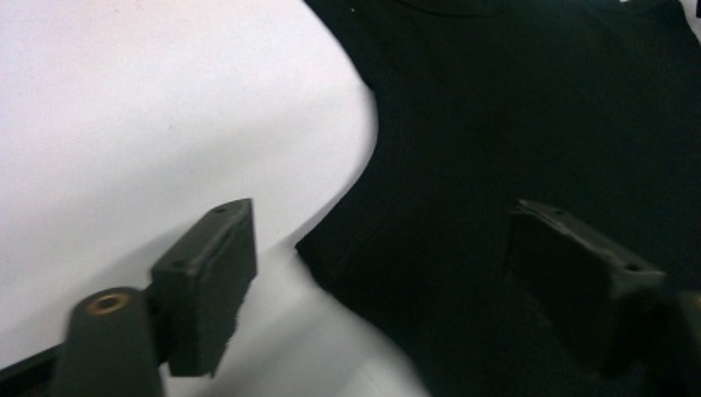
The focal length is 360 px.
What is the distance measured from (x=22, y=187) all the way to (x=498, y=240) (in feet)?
0.537

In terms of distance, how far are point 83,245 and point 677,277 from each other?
9.19 inches

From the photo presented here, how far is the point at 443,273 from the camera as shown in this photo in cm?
13.0

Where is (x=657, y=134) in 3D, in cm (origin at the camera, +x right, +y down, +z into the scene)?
(18.2, -3.8, 21.1)

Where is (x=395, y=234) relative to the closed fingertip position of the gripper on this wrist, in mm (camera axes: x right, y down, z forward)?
(7, 5, 18)

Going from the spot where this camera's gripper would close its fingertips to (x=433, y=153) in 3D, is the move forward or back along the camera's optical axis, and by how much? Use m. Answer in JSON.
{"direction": "forward", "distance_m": 0.042}

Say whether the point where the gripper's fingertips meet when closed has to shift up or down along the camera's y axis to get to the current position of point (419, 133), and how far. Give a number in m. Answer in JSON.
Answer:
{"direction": "up", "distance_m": 0.036}

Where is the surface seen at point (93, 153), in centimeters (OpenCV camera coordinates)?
(-8.6, -1.5, 11.9)

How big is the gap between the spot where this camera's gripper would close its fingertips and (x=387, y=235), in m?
0.018

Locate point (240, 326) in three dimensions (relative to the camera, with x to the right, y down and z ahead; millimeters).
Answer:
(-33, 38, 107)

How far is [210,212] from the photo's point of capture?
0.087 m

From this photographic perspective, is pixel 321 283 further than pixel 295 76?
No

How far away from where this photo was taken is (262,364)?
10.4cm

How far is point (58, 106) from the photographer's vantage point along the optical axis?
12.3cm

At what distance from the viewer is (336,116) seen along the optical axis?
15.5 cm

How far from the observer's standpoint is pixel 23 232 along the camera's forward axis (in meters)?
0.103

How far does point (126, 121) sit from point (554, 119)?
0.200 meters

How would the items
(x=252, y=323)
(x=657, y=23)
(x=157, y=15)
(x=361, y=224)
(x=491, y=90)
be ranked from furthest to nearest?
(x=657, y=23), (x=491, y=90), (x=157, y=15), (x=361, y=224), (x=252, y=323)

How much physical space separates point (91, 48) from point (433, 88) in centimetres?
14.6

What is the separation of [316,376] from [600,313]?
0.076 meters

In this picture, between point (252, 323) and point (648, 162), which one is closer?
point (252, 323)

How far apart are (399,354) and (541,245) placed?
0.189 ft

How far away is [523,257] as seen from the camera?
9.1 centimetres

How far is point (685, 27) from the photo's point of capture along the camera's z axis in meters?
0.296

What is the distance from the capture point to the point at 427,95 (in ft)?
0.566

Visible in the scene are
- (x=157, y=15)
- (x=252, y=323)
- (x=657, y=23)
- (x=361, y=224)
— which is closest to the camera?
(x=252, y=323)

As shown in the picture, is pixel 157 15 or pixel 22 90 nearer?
pixel 22 90
